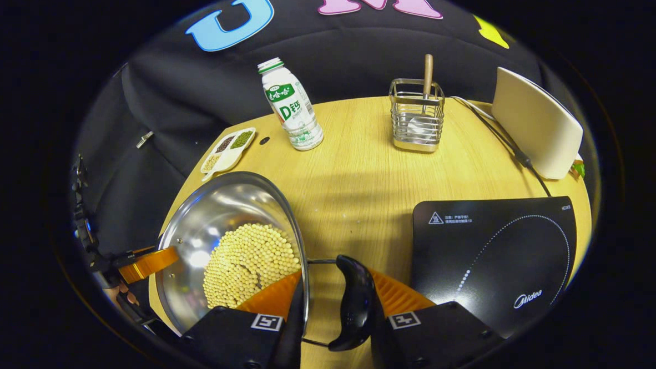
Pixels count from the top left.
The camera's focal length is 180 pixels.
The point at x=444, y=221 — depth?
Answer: around 13.4cm
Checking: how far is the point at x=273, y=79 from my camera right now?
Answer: around 22.1cm
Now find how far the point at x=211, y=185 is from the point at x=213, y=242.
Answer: around 9.9cm
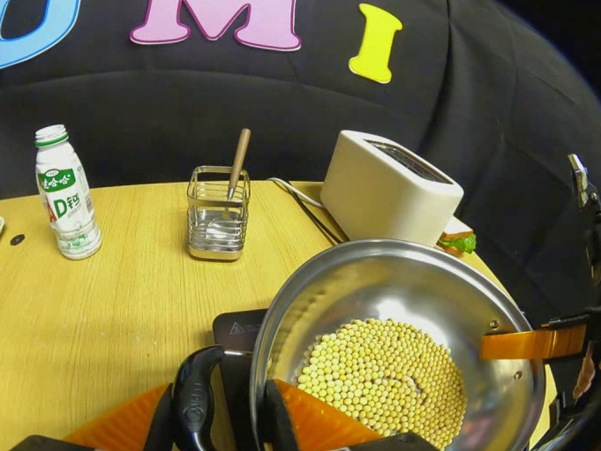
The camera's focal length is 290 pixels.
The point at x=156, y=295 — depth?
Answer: around 27.9cm
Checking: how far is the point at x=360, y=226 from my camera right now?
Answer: around 41.8cm
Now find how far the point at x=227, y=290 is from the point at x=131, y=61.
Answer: around 52.2cm
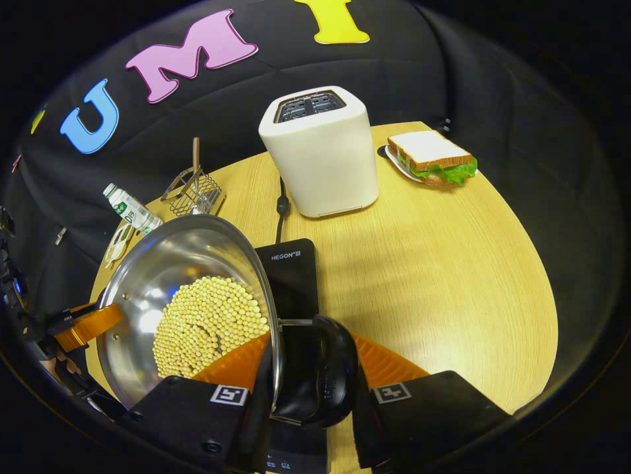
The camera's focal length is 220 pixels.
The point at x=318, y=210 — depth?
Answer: around 29.2cm
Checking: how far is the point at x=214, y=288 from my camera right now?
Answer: around 20.2cm
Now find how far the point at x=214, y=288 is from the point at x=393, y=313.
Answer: around 19.5cm
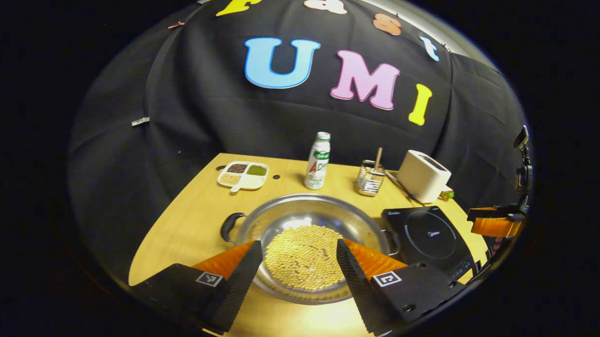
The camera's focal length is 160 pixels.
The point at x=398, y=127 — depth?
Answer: around 74.6cm
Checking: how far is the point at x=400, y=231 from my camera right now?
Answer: around 28.3cm
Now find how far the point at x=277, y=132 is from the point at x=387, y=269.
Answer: around 70.6cm
